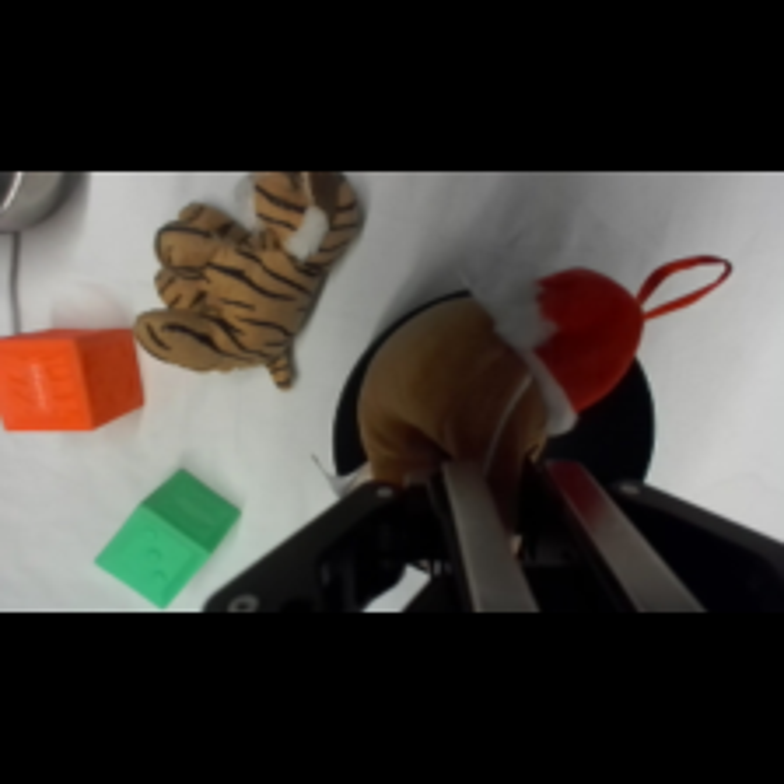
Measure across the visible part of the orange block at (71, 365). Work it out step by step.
Actual span ~ 5.7 cm
Edges: (71, 330), (71, 428)
Apparent span = 428 - 330 = 98 px
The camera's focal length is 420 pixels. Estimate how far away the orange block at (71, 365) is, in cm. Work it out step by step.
Depth = focal length * actual span / apparent span = 420 * 5.7 / 98 = 24.4 cm
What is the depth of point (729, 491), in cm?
30.2
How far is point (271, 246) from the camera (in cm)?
22.2
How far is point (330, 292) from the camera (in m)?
0.28
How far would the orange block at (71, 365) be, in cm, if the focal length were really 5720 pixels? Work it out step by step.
Depth = focal length * actual span / apparent span = 5720 * 5.7 / 98 = 332.7 cm
